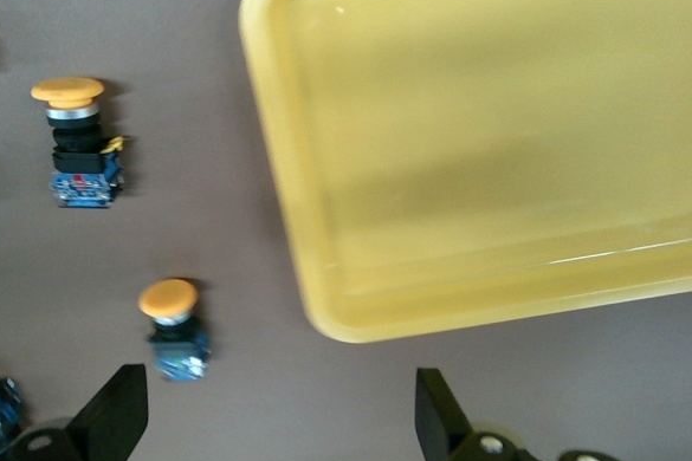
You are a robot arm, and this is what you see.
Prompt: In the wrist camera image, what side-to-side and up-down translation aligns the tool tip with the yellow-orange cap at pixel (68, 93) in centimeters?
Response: 13.0 left and 11.5 up

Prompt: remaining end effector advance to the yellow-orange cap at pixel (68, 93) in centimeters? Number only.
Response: 11.1

